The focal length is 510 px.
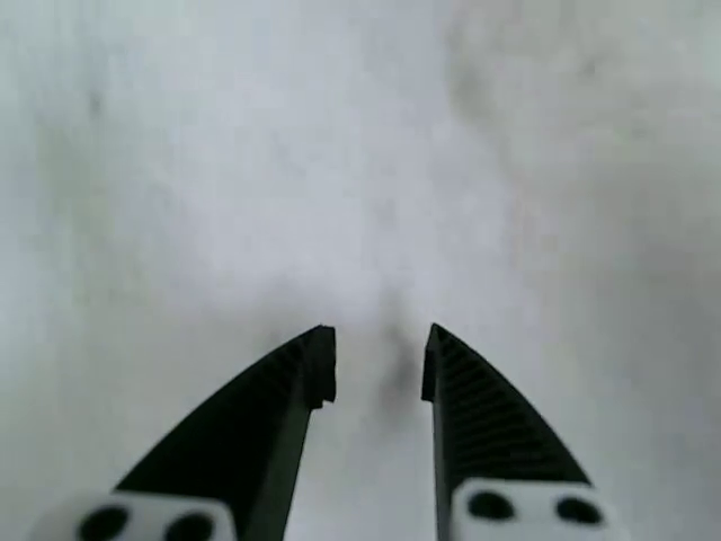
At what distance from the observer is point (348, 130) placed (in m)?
0.138

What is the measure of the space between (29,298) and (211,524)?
4.57 inches

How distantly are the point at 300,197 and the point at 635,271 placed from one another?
88 mm

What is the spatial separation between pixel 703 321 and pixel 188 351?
0.436ft

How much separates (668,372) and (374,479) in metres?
0.078

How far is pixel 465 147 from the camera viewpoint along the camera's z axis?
0.133 meters

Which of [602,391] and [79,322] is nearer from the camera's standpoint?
[602,391]

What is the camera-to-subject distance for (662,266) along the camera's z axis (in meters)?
0.124

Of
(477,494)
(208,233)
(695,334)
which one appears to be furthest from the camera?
(208,233)

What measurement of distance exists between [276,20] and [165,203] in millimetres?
60

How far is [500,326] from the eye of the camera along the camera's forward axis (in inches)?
5.11

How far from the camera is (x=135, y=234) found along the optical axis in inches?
5.82

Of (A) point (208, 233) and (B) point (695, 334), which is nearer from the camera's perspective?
(B) point (695, 334)

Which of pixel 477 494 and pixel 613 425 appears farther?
pixel 613 425

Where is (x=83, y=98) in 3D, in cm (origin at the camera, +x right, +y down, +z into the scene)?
(-8.2, -5.1, 15.2)

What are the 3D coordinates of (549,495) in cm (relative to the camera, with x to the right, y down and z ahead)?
(2.7, 3.3, 7.4)

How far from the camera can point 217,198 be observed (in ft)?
0.472

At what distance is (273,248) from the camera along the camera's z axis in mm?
141

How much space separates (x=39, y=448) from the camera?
151 millimetres

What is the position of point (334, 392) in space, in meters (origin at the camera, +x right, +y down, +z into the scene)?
(-0.007, 0.032, 0.132)

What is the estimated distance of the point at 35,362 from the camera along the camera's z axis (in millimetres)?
152

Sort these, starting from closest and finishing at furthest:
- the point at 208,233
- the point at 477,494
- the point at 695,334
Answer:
the point at 477,494
the point at 695,334
the point at 208,233

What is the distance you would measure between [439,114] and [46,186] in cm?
11.7
